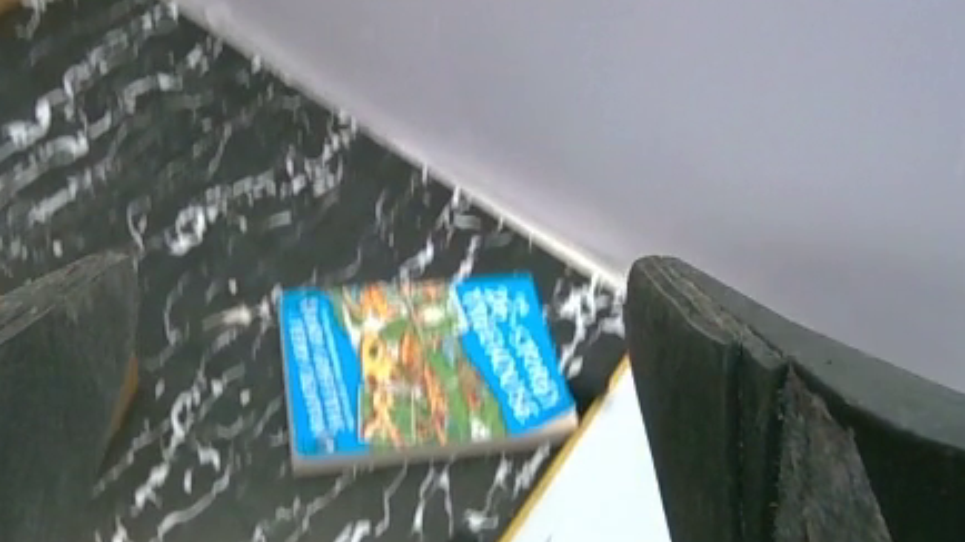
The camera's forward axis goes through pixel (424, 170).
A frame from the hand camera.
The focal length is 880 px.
how far is the blue book from the camera along each axis (x right, y down, z forward)? give three numbers in centimetres.
-1.3, 14.3, 62.1

